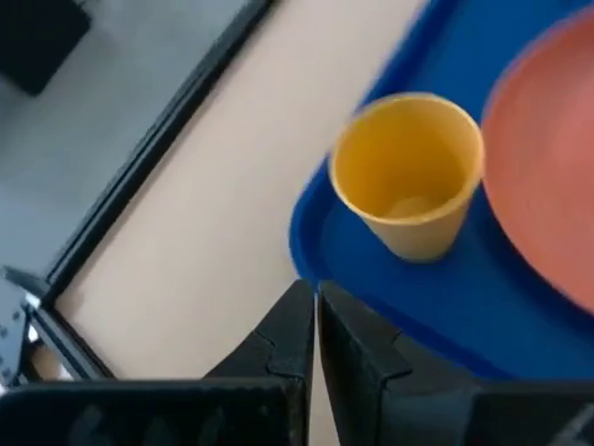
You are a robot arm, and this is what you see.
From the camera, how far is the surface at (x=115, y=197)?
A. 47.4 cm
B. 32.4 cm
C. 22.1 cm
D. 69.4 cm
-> A
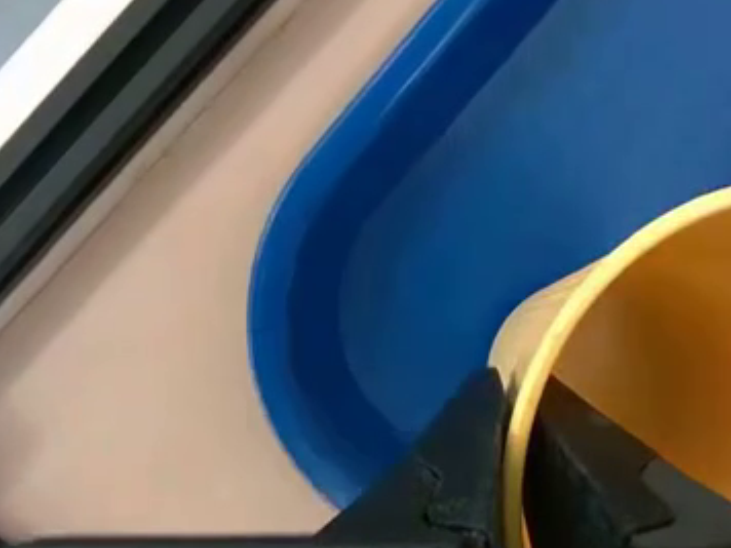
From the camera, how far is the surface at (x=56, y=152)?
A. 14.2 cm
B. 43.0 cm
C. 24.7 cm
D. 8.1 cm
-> C
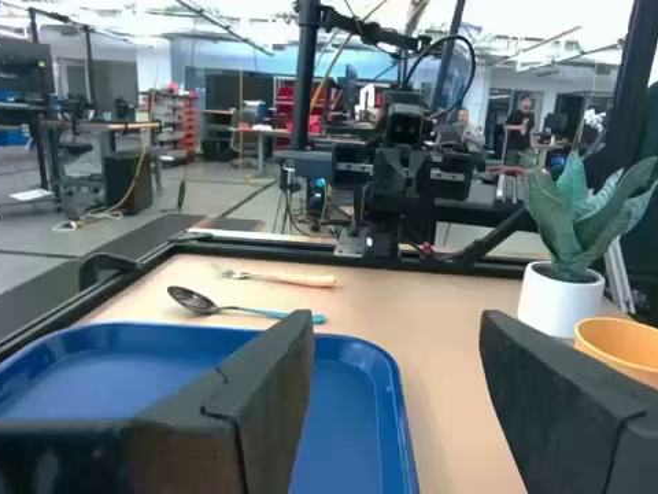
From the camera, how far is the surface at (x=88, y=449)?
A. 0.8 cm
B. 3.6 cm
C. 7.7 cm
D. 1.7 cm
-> B
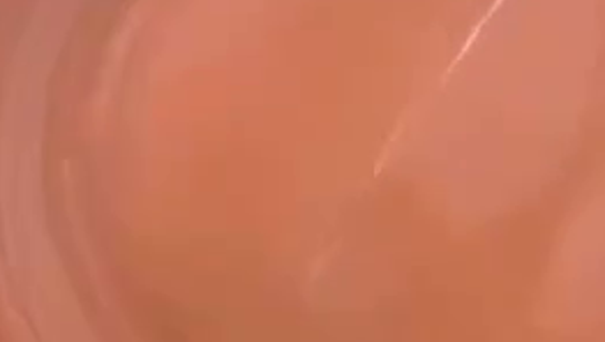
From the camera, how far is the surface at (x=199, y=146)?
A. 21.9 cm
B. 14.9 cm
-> A
